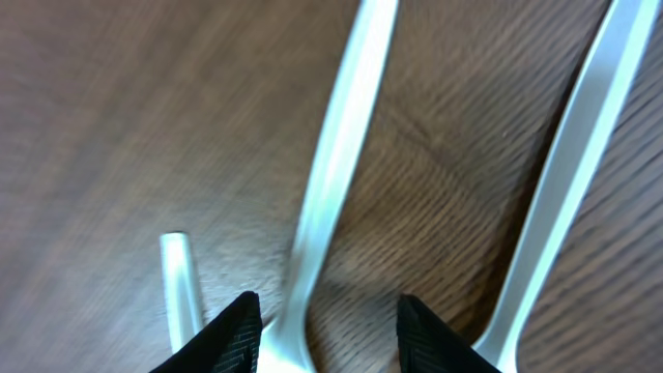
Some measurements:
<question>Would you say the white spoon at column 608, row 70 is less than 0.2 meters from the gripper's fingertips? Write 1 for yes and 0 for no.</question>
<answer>1</answer>
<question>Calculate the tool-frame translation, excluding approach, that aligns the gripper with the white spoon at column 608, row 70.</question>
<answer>right by 0.070 meters, then up by 0.063 meters</answer>
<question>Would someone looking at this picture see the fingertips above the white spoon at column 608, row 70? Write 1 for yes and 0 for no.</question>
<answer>0</answer>
